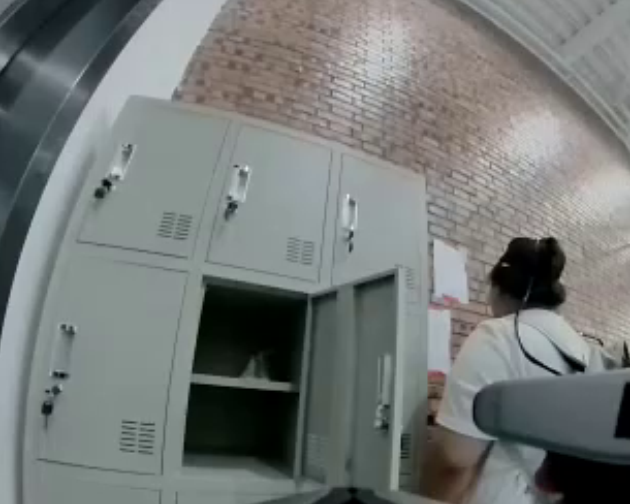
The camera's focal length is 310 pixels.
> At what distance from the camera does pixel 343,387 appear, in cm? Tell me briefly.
About 53.4cm.
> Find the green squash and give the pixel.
I'd need a view that shows the green squash, and this one doesn't.
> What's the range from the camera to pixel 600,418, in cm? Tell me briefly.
Roughly 6.3cm from the viewpoint.
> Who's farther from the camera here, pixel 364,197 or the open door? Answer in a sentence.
Pixel 364,197 is farther.
